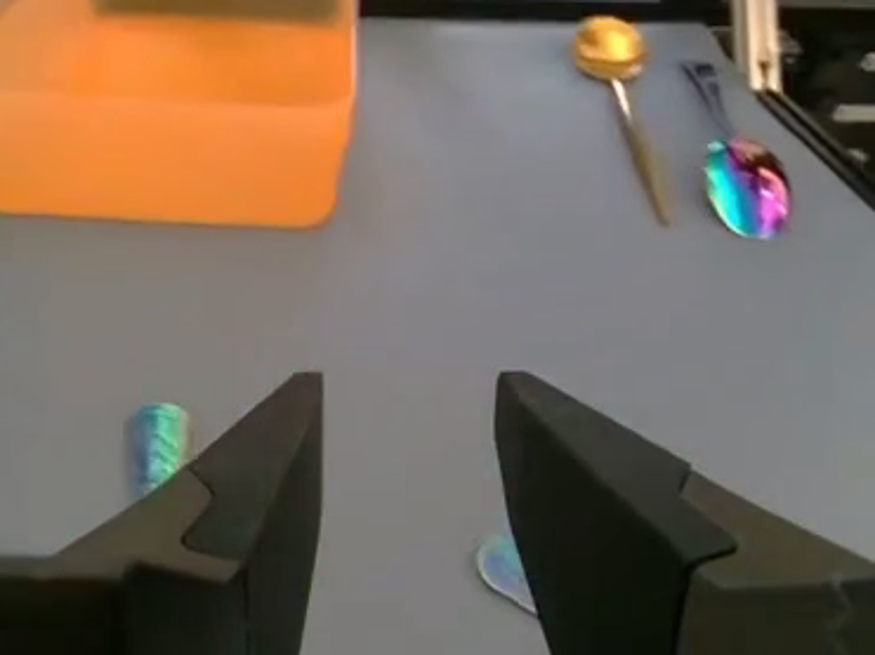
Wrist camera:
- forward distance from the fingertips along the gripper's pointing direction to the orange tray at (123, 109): 218 mm
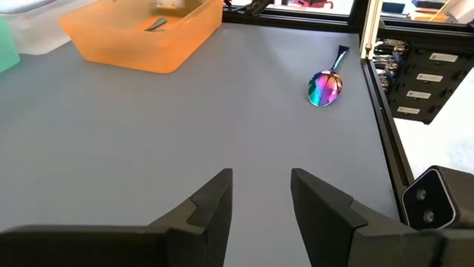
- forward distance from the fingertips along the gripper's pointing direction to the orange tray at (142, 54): 256 mm
